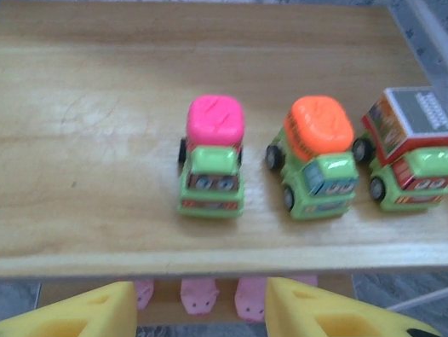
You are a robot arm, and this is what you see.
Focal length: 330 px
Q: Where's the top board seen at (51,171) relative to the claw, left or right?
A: Left, no doubt.
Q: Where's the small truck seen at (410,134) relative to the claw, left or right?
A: Right, no doubt.
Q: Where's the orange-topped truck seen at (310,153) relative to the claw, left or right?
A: Right, no doubt.
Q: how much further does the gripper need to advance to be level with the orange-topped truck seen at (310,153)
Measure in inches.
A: About 2.4 in.
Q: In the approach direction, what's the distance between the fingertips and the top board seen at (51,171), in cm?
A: Looks like 8.0 cm.
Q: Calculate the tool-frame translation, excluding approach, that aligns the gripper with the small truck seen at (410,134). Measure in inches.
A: Shift 3.6 in right and 1.0 in up.
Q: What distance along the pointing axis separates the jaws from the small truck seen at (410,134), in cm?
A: 6.5 cm along the approach axis.
